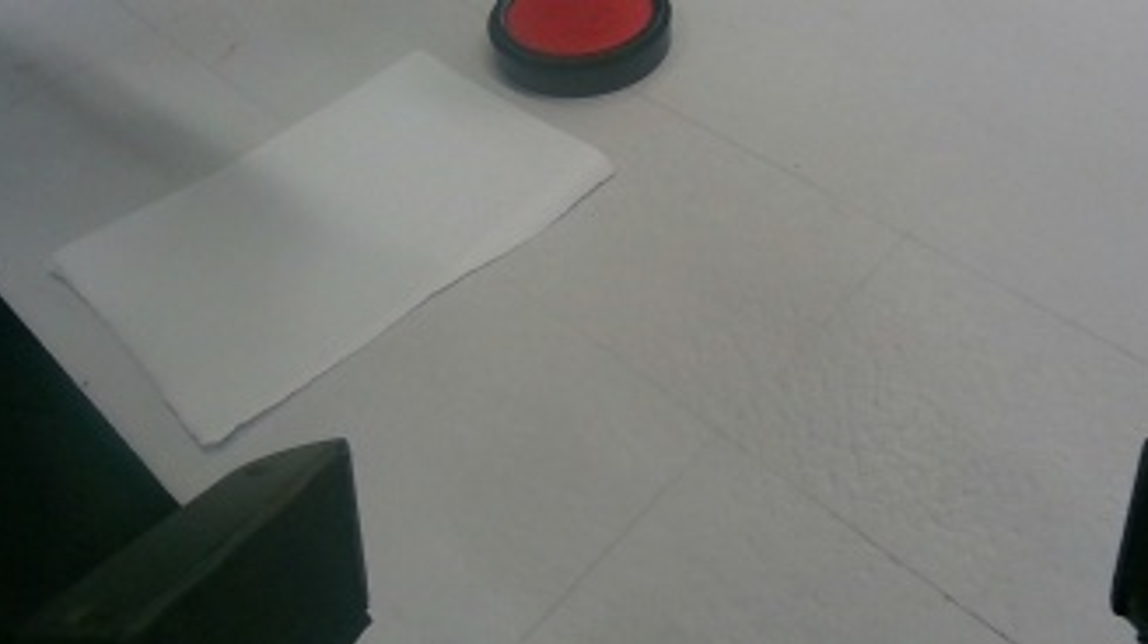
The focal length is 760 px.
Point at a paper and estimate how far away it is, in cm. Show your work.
Position in the image: (257, 271)
Opposite edges: (134, 349), (510, 105)
Size in pixels = √((510 - 134)² + (349 - 105)²) = 448 px
Physical size ≈ 14.8 cm
Distance from the camera = focal length × physical size / size in pixels = 760 × 14.8 / 448 = 25.1 cm
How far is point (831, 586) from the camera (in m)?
0.18
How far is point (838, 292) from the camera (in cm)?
22.6
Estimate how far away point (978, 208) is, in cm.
24.1
